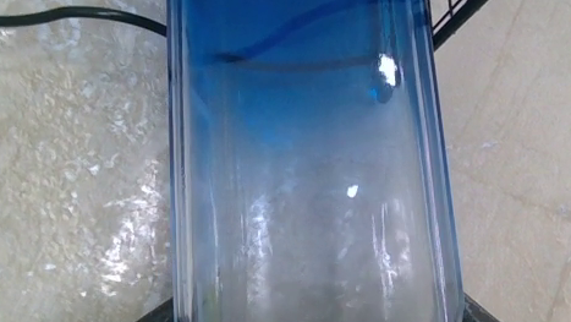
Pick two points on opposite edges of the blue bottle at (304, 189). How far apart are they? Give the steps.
Actual size ≈ 6.0 cm
Opposite edges: (174, 193), (448, 186)
Size in pixels = √((448 - 174)² + (193 - 186)²) = 274 px
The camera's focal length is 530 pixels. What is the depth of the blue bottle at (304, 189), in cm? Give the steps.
Distance from the camera = focal length · actual size / size in pixels = 530 · 6.0 / 274 = 11.6 cm
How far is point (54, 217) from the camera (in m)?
0.160
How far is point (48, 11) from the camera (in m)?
0.169
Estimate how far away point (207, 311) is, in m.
0.107
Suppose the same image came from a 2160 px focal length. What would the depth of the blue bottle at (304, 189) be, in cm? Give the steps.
Distance from the camera = focal length · actual size / size in pixels = 2160 · 6.0 / 274 = 47.3 cm
